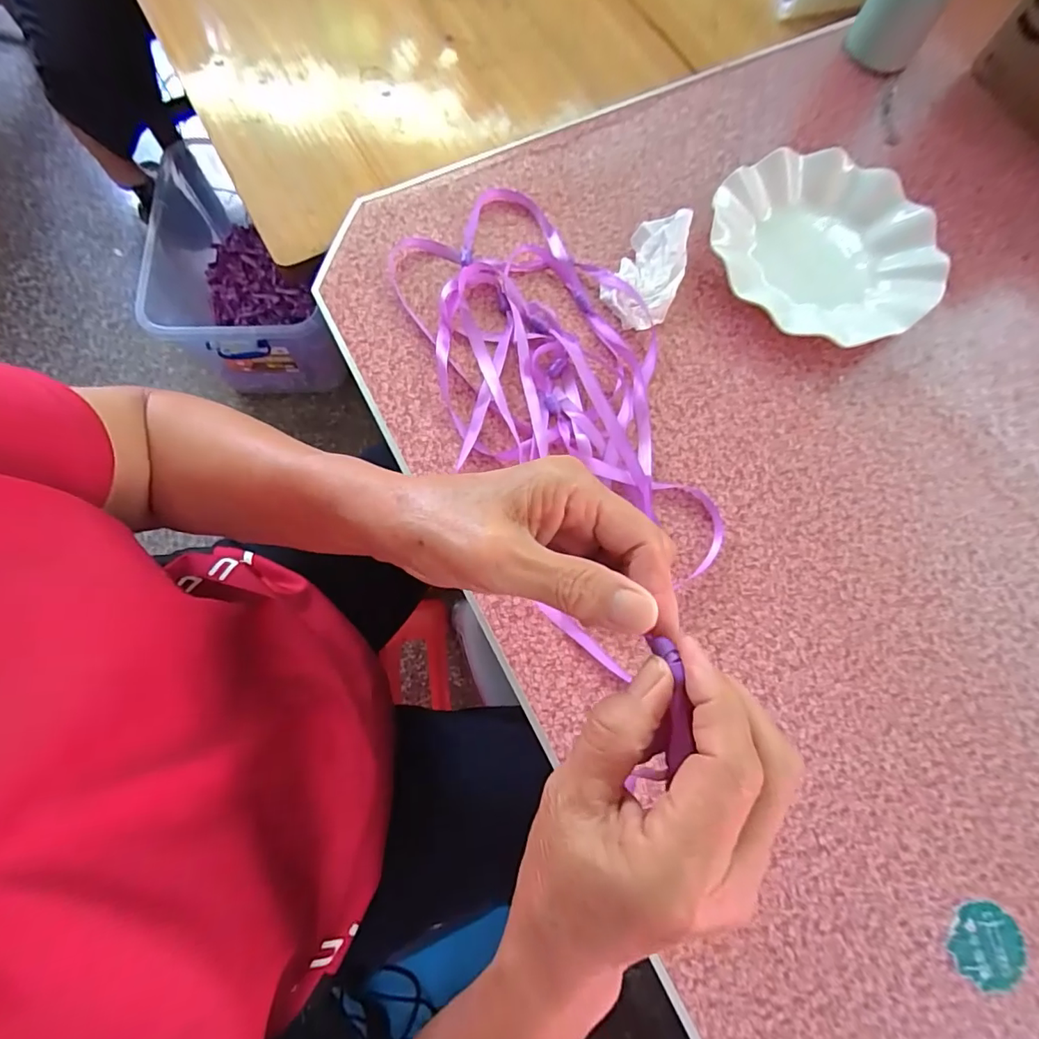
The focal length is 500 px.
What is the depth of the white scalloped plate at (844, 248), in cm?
42.2
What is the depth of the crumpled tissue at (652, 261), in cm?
40.4
